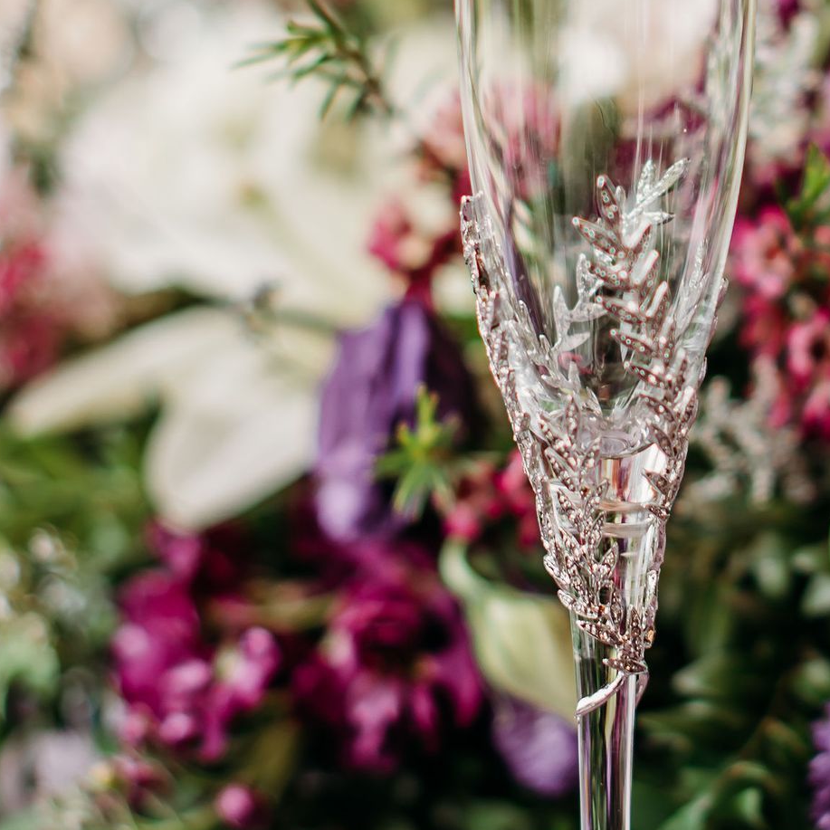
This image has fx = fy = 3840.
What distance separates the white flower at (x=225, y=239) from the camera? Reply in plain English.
Approximately 69.8 centimetres.
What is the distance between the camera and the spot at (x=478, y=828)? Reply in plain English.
Looks like 65.7 centimetres.
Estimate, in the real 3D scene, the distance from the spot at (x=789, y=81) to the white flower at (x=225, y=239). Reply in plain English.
Roughly 12.8 centimetres in a straight line.
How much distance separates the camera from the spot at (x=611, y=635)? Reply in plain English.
I'd say 54.6 centimetres.
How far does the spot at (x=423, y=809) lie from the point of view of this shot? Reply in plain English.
67.1 centimetres, roughly.
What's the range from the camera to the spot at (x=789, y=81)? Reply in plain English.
I'd say 62.6 centimetres.
